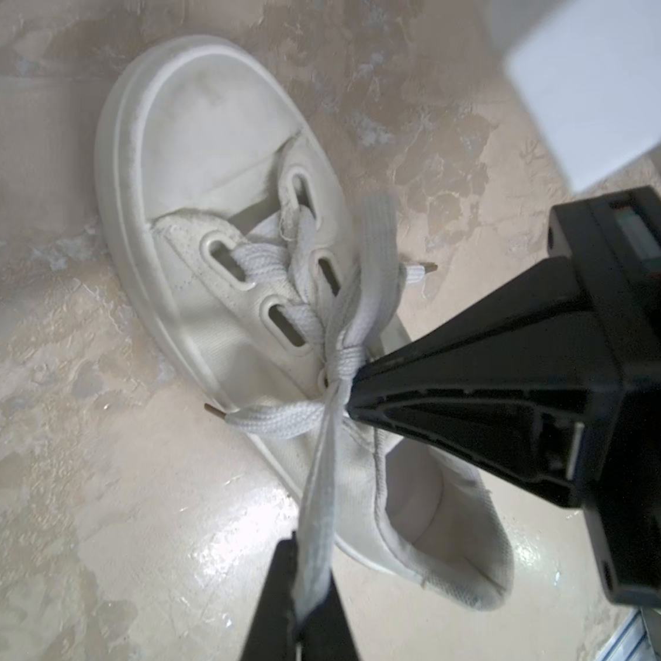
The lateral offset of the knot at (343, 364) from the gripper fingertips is 16 mm right.
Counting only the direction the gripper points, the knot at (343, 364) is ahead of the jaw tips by 54 mm.
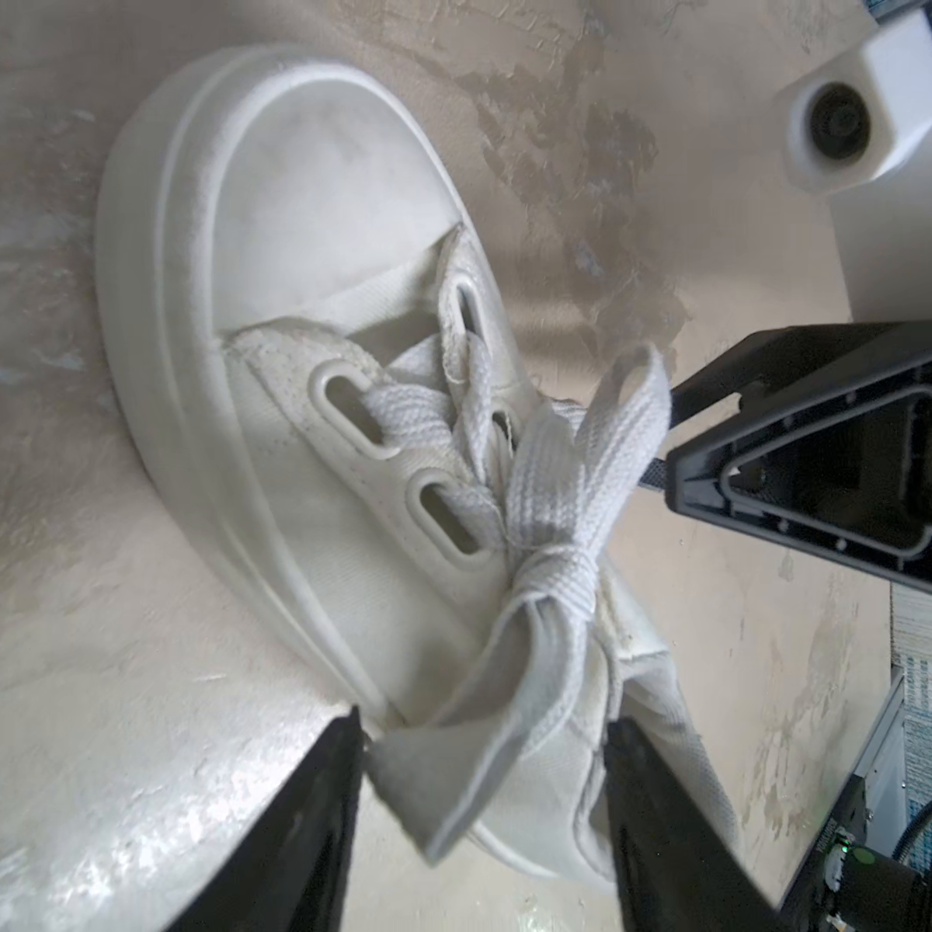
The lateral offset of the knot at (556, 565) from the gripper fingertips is 17 mm right.
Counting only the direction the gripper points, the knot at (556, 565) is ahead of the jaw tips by 30 mm.
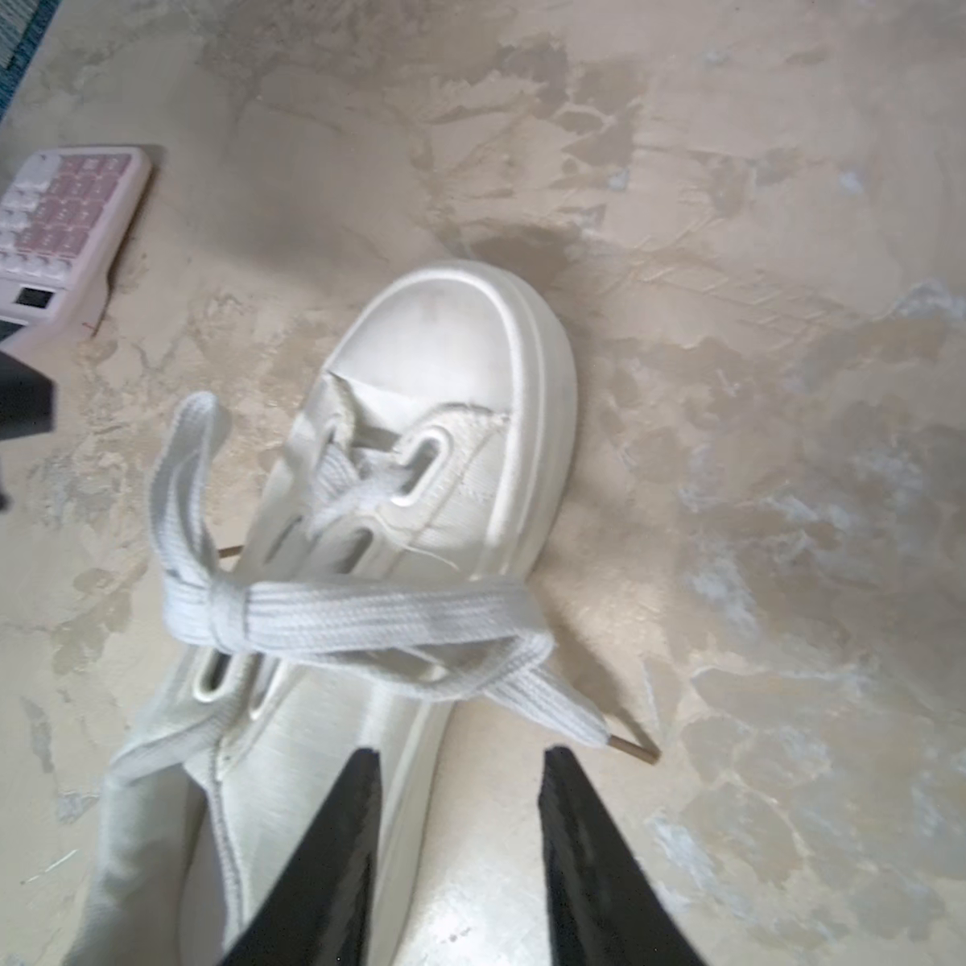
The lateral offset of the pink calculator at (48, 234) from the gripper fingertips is 233 mm left.
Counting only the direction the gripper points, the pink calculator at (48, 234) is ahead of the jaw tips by 277 mm.
